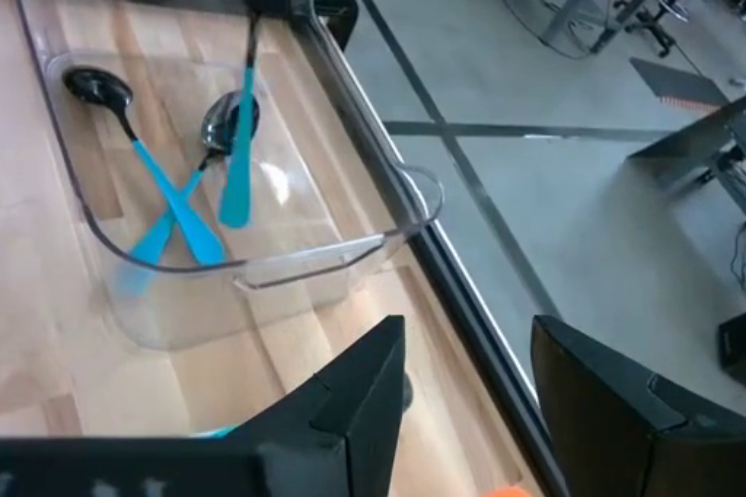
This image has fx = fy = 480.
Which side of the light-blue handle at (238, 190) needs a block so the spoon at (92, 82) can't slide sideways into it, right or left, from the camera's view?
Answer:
left
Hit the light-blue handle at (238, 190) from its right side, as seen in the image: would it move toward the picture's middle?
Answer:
no
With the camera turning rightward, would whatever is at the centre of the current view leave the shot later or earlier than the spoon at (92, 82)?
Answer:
later
